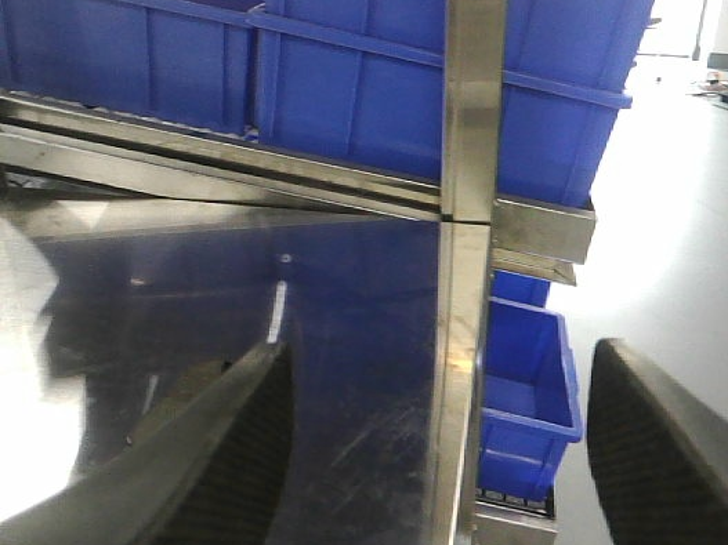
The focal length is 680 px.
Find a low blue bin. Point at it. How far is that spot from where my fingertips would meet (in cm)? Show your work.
Where the fingertips would meet: at (443, 390), depth ≈ 12.0 cm
Low blue bin: at (532, 453), depth ≈ 111.2 cm
Ahead = object depth - fingertip depth = 111.2 - 12.0 = 99.2 cm
Right of the fingertips ≈ 14.6 cm
Down from the fingertips ≈ 34.8 cm
Straight-line distance = √(ahead² + right² + down²) = √(99.2² + 14.6² + 34.8²) = 106.1 cm
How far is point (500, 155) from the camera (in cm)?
87.8
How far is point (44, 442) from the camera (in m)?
0.472
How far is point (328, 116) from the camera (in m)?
0.882
